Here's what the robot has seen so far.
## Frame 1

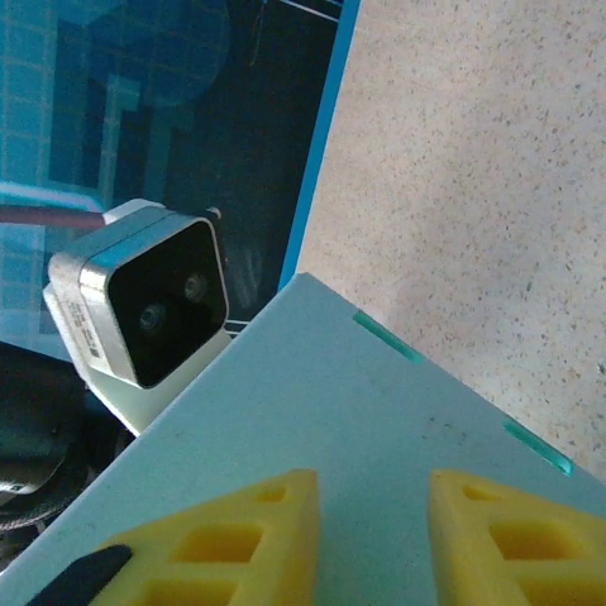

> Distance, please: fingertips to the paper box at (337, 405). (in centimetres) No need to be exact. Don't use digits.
two centimetres
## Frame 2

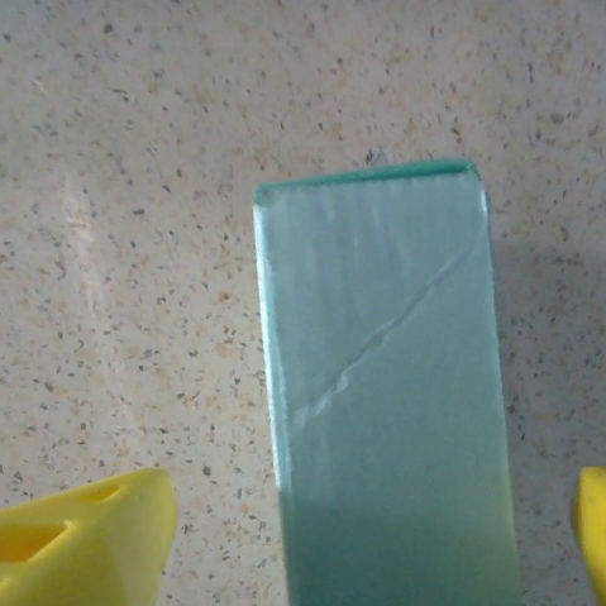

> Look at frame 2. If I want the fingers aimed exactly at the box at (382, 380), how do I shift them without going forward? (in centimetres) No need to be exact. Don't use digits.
right by zero centimetres and up by two centimetres
